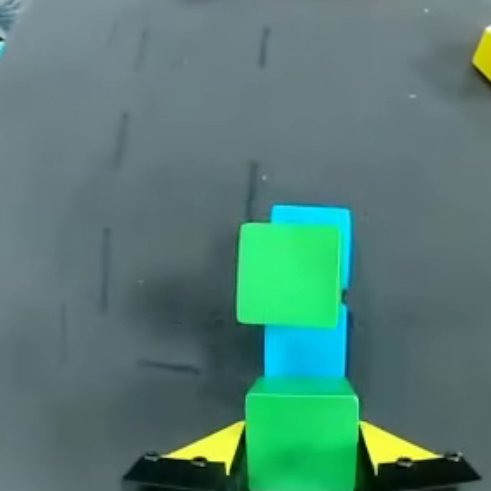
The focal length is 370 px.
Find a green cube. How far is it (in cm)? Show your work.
Position in the image: (291, 272)
Endpoints: (237, 275), (340, 275)
Span in the image = 340 - 237 = 103 px
Real span ≈ 3.0 cm
Depth = focal length × real span / span in the image = 370 × 3.0 / 103 = 10.8 cm
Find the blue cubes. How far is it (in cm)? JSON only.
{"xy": [305, 350], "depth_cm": 13.4}
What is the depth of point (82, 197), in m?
0.184
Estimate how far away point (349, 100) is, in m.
0.164
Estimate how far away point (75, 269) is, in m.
0.183
